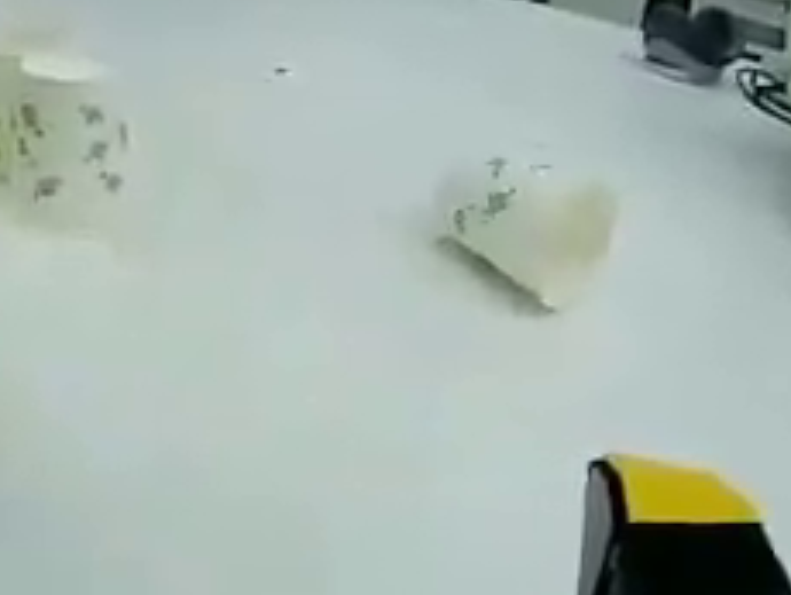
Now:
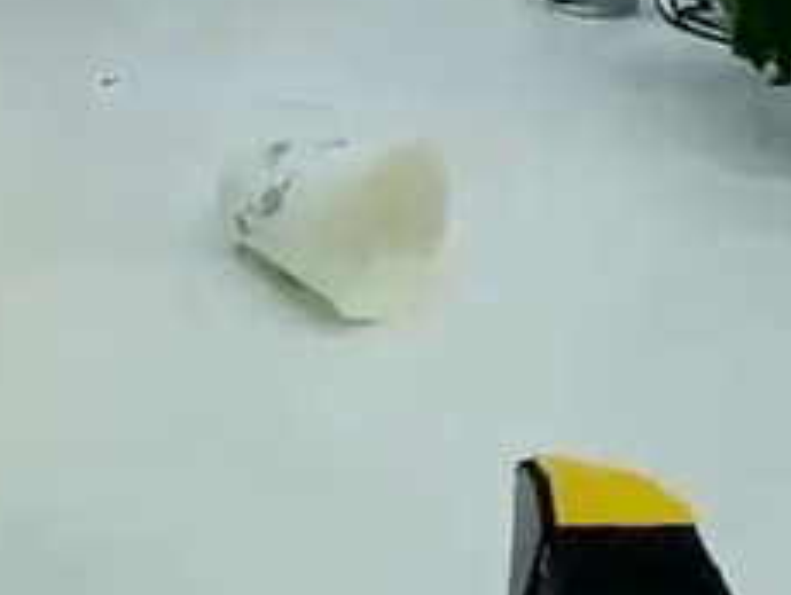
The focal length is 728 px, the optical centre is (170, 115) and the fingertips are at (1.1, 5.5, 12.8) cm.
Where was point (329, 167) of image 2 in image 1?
[542, 185]
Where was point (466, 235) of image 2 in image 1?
[609, 256]
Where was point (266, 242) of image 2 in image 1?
[477, 239]
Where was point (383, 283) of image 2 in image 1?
[569, 283]
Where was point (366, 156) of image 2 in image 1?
[569, 181]
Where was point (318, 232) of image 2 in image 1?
[530, 235]
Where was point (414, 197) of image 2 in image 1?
[598, 220]
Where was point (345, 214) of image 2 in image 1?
[554, 224]
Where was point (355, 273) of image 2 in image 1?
[554, 272]
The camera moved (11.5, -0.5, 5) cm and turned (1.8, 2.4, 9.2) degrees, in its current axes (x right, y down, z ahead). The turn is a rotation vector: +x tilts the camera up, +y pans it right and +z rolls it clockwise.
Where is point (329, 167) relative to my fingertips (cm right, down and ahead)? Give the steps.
Match in image 1: (542, 185)
Lens distortion: too large to triangulate
Depth by eye ~ 28.7 cm
Right of the camera = (x - centre x) * depth / focal length = (329 - 170) * 28.7 / 728 = 6.3 cm
Down from the camera = (y - centre y) * depth / focal length = (167 - 115) * 28.7 / 728 = 2.0 cm
From the fingertips = (right, down, depth) - fingertips = (6.3, 2.0, 28.7) - (1.1, 5.5, 12.8) = (5.2, -3.5, 15.9) cm
If I closed now, would that point be between the fingertips? no
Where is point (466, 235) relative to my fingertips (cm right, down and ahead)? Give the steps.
Match in image 1: (609, 256)
Lens distortion: too large to triangulate
Depth by eye ~ 34.0 cm
Right of the camera ~ 14.8 cm
Down from the camera ~ 6.0 cm
From the fingertips = (right, down, depth) - fingertips = (14.8, 6.0, 34.0) - (1.1, 5.5, 12.8) = (13.7, 0.5, 21.2) cm
If I closed now, would that point be between the fingertips? no
